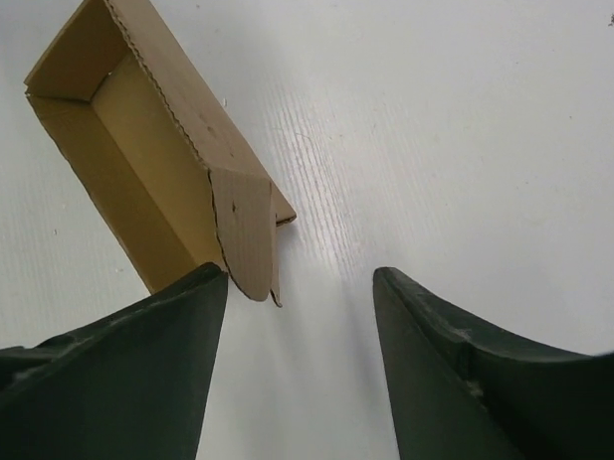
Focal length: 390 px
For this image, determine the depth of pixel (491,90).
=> 313 millimetres.
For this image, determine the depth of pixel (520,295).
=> 299 millimetres.
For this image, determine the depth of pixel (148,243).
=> 283 millimetres.
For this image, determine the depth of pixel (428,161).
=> 310 millimetres.
